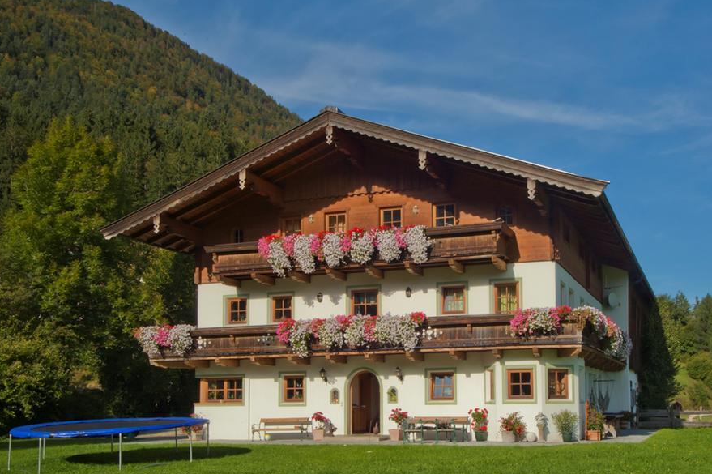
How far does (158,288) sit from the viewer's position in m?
41.7

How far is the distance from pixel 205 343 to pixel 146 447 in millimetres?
5989

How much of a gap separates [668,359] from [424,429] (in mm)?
22112

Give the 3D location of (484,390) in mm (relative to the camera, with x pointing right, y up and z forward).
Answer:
(3628, -4335, 25970)

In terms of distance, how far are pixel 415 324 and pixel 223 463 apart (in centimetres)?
859

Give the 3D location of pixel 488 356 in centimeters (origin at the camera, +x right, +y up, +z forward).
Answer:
(374, -337, 2609)

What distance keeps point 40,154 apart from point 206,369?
46.1 feet

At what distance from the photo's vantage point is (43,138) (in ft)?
237

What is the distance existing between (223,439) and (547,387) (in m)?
10.2

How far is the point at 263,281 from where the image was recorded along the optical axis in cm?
2864

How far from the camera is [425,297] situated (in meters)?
27.3

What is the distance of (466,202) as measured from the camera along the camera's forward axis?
27056mm

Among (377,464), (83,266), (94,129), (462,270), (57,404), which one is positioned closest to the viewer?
(377,464)

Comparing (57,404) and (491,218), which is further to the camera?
(57,404)

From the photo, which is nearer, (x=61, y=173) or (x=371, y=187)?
(x=371, y=187)

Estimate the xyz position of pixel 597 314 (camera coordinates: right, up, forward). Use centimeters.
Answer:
(665, -214, 2532)

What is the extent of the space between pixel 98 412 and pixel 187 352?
818cm

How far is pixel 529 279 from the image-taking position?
26088 mm

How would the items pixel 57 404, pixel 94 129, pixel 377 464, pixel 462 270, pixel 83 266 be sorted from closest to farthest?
1. pixel 377 464
2. pixel 462 270
3. pixel 57 404
4. pixel 83 266
5. pixel 94 129

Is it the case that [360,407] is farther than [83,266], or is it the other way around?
[83,266]

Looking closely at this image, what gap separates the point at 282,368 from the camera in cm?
2874

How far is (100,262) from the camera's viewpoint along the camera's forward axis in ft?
122

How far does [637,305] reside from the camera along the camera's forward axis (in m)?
42.7
